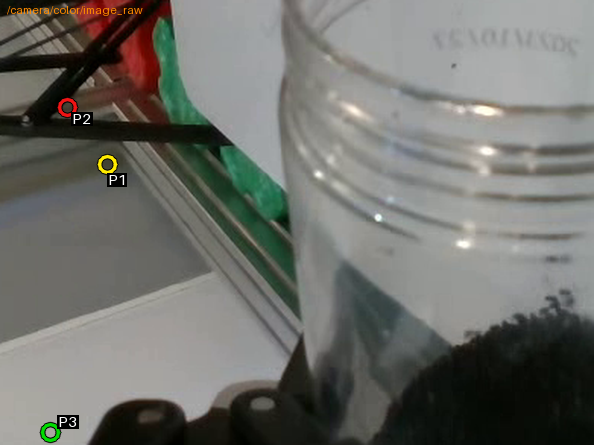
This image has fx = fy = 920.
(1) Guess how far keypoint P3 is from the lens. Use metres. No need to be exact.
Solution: 0.70 meters
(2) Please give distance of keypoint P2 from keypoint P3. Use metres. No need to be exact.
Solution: 0.42 meters
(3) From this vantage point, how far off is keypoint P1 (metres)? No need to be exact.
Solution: 1.02 meters
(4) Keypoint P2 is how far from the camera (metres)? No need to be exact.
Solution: 1.00 meters
